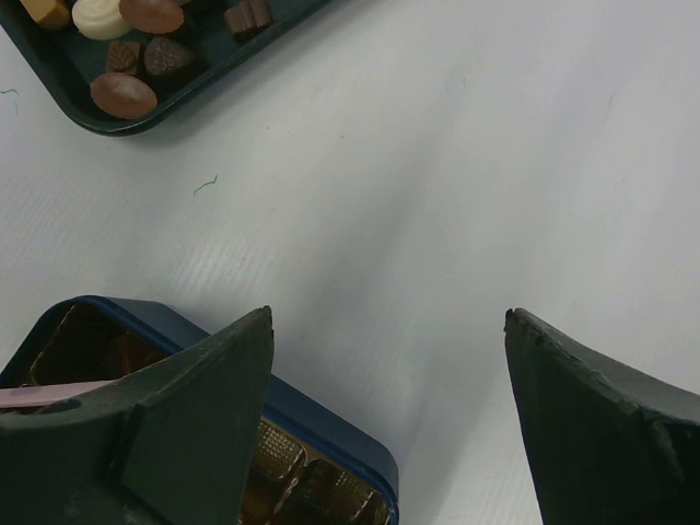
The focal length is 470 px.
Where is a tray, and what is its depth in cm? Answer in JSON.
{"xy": [65, 57], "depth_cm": 28.0}
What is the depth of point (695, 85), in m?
0.281
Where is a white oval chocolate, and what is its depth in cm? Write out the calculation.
Position in the image: (100, 22)
Endpoints: (72, 20), (124, 20)
Apparent span = 124 - 72 = 52 px
True span ≈ 2.9 cm
Distance = focal length * true span / apparent span = 470 * 2.9 / 52 = 26.2 cm
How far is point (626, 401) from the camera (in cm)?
7.6
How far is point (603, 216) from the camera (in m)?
0.270
